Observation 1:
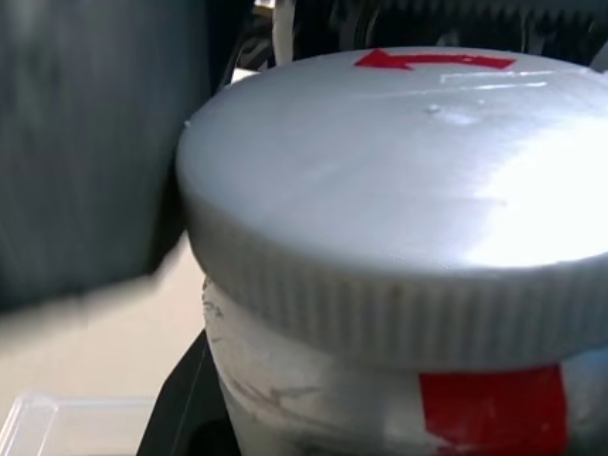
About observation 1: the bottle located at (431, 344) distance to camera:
5cm.
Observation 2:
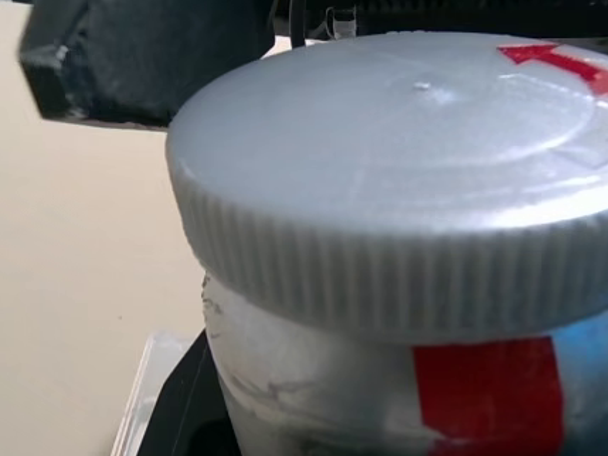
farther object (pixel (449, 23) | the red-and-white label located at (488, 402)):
Pixel (449, 23).
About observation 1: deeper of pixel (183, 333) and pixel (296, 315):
Pixel (183, 333).
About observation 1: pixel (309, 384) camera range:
6cm.
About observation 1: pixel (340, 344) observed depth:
6cm.
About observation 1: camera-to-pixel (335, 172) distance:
7cm.
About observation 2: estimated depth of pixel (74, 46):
7cm.
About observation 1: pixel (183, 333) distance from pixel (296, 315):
27cm.
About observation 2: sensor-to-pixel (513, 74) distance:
7cm.
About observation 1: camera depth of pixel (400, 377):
6cm.
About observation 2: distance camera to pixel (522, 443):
6cm.
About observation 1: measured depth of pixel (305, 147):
7cm.
